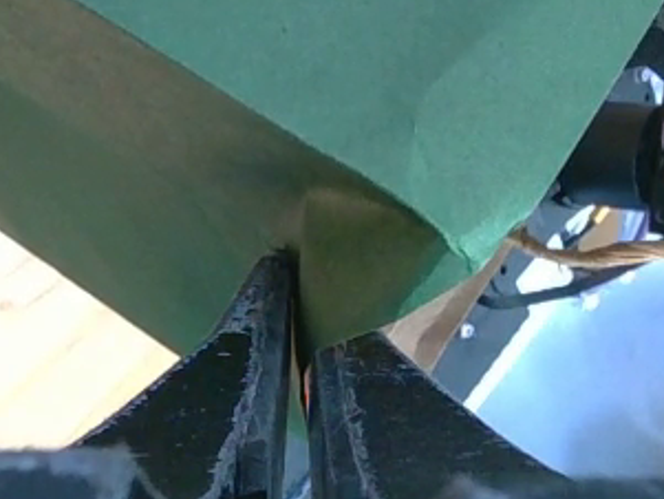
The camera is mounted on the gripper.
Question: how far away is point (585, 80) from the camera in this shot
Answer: Looks like 10.8 centimeters.

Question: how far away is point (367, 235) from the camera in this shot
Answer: Looks like 10.7 centimeters.

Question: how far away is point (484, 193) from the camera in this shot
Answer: Looks like 10.1 centimeters.

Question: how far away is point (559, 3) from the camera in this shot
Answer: Looks like 10.8 centimeters.

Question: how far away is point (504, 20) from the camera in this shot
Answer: Looks like 10.6 centimeters.

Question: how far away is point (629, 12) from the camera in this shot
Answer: Looks like 11.0 centimeters.

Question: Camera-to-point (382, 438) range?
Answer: 8.2 centimeters.

